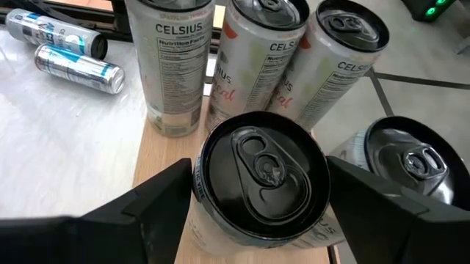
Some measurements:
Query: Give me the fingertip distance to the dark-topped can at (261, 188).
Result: About 1.3 centimetres
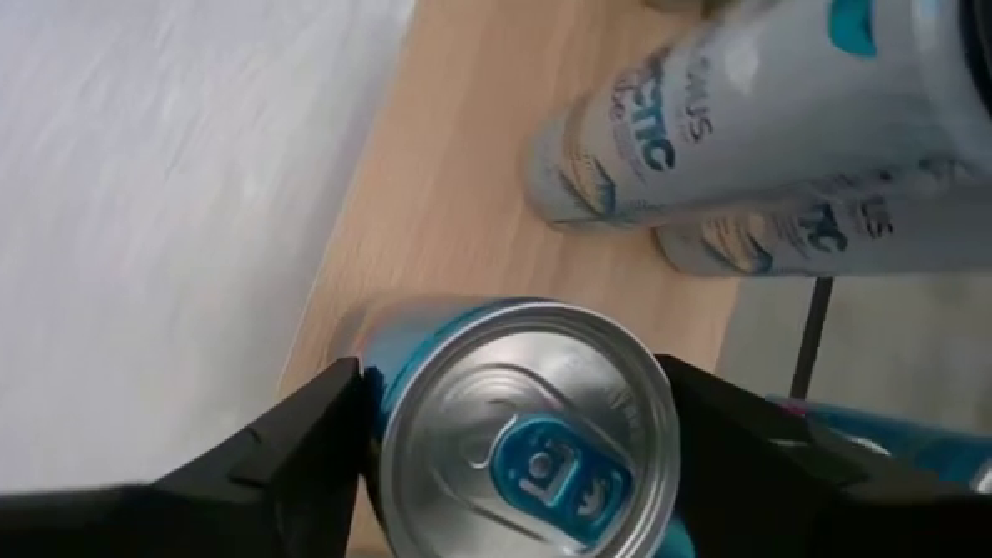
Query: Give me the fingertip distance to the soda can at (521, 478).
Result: About 2.6 centimetres
